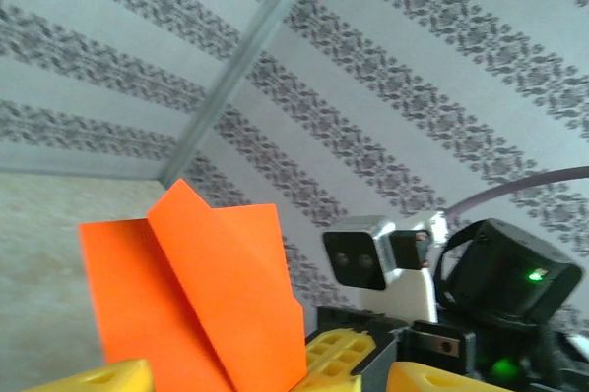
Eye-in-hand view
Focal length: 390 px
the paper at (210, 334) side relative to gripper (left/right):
left
